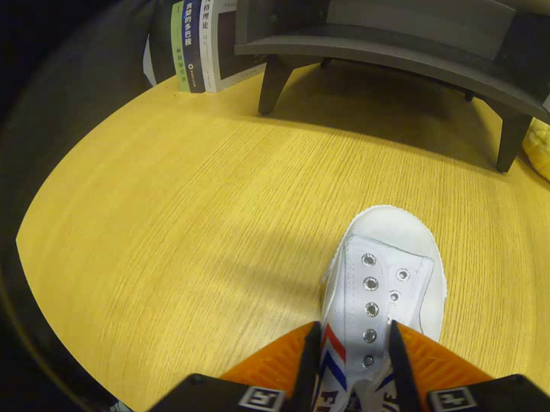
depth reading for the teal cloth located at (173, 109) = Not found
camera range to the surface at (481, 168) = 23.5 centimetres
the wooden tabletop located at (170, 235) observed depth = 23.4 centimetres
